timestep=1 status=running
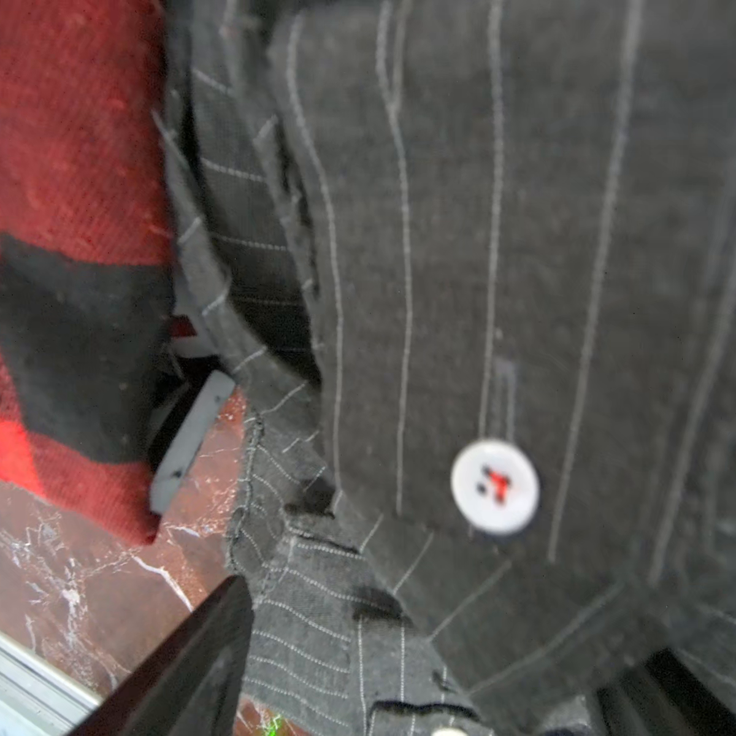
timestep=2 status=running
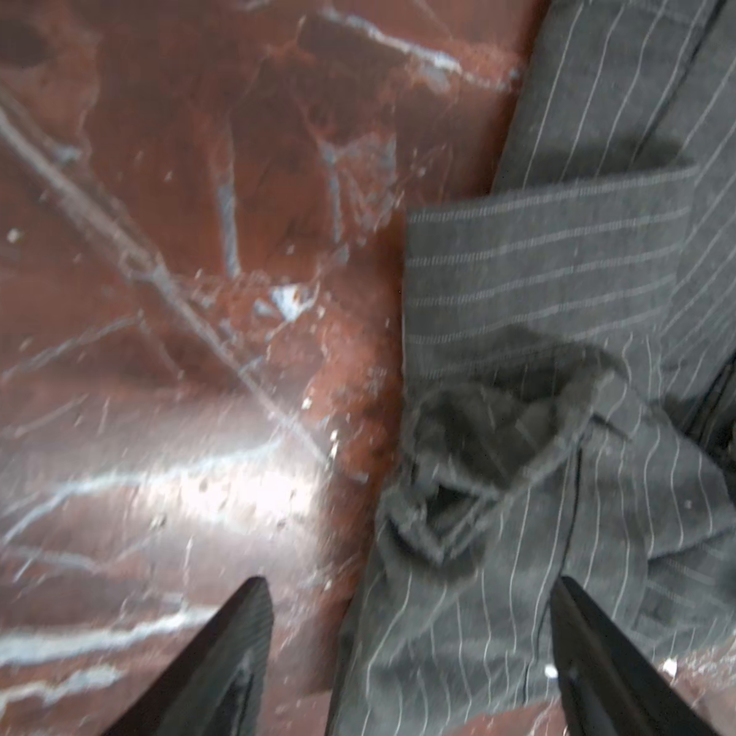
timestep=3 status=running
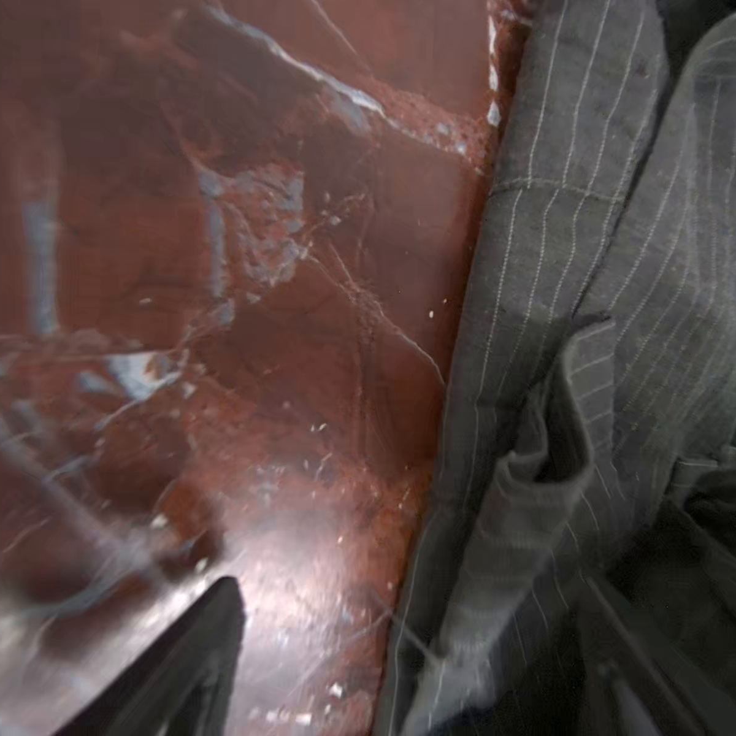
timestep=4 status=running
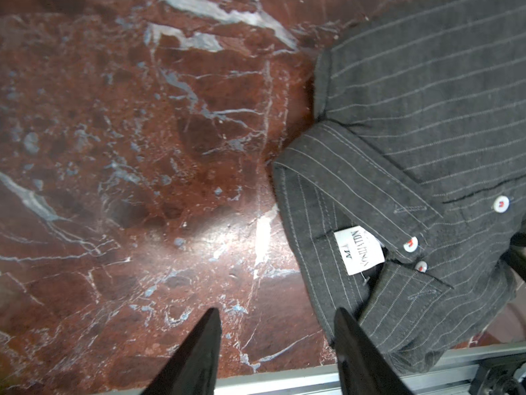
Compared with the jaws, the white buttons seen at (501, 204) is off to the right.
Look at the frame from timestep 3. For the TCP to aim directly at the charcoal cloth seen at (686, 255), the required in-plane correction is 10 cm to the right and 6 cm up.
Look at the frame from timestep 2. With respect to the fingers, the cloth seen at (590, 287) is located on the right.
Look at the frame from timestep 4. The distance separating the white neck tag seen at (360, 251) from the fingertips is 9 cm.
